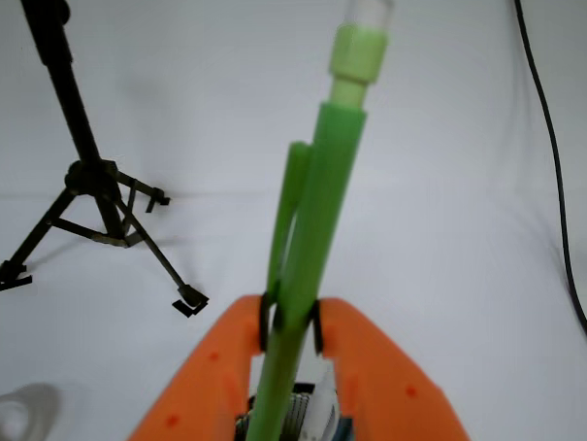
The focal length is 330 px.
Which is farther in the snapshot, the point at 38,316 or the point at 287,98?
the point at 287,98

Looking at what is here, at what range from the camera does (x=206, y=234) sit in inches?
14.83

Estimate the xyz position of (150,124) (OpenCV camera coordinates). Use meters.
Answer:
(-0.154, -0.103, 0.366)

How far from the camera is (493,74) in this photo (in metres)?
0.39

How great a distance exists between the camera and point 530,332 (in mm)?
314

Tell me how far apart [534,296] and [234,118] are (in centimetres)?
38.3

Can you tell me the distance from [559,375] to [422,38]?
354 millimetres

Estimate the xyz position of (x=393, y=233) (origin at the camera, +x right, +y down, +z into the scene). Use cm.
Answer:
(12.4, 1.6, 40.4)

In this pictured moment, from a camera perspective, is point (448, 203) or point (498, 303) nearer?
point (498, 303)

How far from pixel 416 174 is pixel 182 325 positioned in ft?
1.13

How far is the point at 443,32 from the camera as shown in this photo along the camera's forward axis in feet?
1.15

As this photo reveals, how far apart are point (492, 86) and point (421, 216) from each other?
0.18m

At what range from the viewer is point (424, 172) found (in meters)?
0.45

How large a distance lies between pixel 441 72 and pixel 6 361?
1.615 ft

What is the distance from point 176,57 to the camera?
330 mm

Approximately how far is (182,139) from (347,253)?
8.91 inches

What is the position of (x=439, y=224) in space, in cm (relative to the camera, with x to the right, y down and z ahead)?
(18.9, 0.6, 42.3)

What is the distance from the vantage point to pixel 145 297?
0.31 metres

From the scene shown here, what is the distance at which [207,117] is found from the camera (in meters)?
0.37

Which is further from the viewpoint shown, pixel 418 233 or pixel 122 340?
pixel 418 233

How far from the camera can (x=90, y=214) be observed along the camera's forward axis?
1.272 feet
